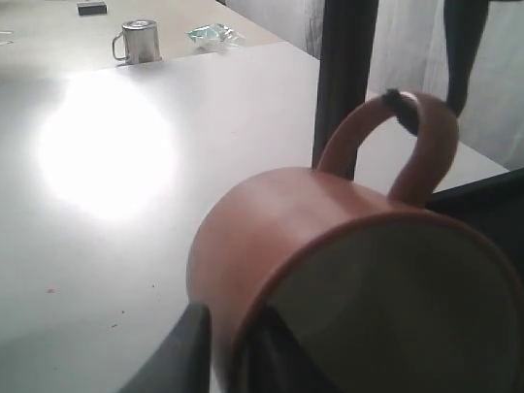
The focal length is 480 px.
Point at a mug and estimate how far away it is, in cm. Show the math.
Pixel: (139, 33)
Edge pixels: (132, 20), (137, 63)
Span in the image = √((137 − 132)² + (63 − 20)²) = 43 px
True span ≈ 8.9 cm
Depth = focal length × true span ÷ span in the image = 480 × 8.9 ÷ 43 = 99.3 cm
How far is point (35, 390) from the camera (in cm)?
38.4
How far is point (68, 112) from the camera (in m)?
0.813
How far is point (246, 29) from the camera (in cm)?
116.9
